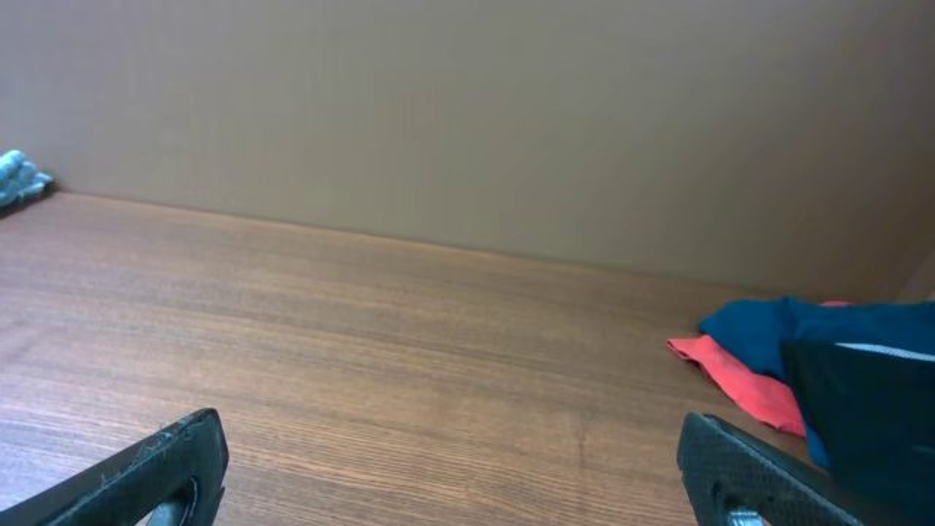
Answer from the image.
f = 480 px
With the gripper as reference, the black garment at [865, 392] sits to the right.
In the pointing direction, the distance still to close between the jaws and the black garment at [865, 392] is 0.206 meters.
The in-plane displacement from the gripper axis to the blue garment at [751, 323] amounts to 0.271 meters right and 0.168 meters down.
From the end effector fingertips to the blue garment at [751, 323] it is 0.446 meters.
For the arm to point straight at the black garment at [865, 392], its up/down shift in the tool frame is 0.161 meters down.
